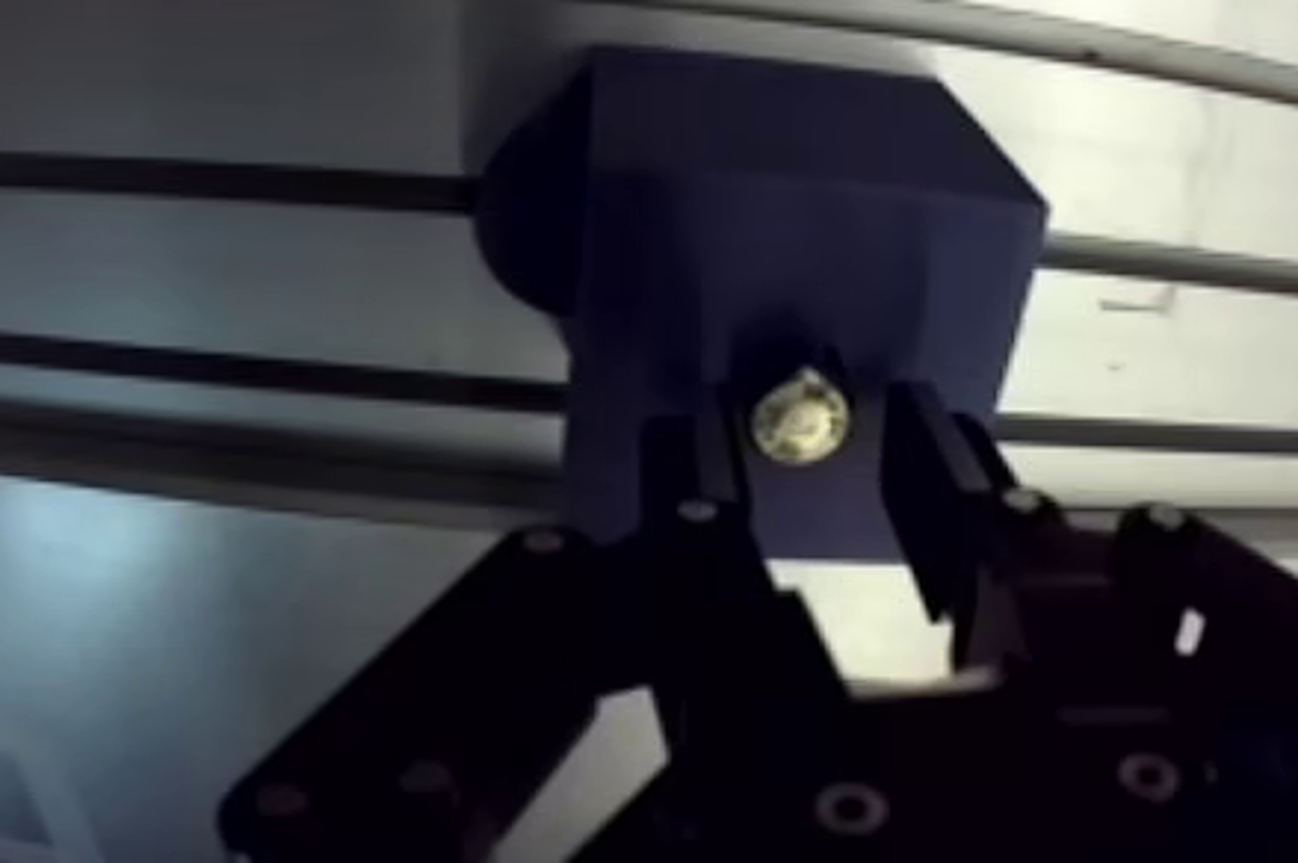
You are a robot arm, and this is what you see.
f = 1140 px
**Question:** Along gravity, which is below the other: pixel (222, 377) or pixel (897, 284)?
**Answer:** pixel (222, 377)

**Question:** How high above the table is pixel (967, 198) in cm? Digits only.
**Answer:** 7.1

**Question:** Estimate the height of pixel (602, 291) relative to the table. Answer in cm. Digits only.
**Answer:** 7.2

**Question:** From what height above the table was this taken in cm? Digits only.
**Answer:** 22.8

